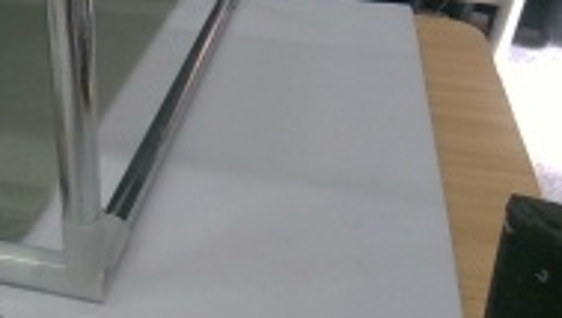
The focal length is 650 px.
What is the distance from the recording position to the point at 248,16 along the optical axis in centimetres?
37.2

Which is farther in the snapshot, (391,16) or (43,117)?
(391,16)

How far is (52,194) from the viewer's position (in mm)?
207

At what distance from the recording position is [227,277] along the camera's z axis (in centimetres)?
18.8

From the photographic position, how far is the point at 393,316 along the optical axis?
183 millimetres

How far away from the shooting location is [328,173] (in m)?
0.24

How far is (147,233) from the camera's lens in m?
0.20

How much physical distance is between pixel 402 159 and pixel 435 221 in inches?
1.51

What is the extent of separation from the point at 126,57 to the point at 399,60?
13.7 cm

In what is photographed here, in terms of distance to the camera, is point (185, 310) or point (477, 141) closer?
point (185, 310)

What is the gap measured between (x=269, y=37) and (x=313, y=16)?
0.143 ft

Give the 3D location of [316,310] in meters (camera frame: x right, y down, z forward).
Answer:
(0.009, 0.042, 0.181)

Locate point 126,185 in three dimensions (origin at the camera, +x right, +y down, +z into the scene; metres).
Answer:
(-0.053, 0.009, 0.215)

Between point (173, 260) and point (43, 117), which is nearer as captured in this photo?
point (173, 260)

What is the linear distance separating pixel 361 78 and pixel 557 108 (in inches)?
62.92

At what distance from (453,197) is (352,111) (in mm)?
56

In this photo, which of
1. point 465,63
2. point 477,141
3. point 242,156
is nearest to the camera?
point 242,156

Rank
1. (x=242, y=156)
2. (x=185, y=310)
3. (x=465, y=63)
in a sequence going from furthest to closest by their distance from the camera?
(x=465, y=63) > (x=242, y=156) > (x=185, y=310)

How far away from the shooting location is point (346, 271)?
19.7 centimetres

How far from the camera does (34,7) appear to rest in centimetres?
35.1

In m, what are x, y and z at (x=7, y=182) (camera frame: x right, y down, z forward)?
(-0.093, 0.008, 0.210)

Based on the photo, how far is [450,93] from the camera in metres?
0.35

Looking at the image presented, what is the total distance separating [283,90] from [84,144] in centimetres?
15.6
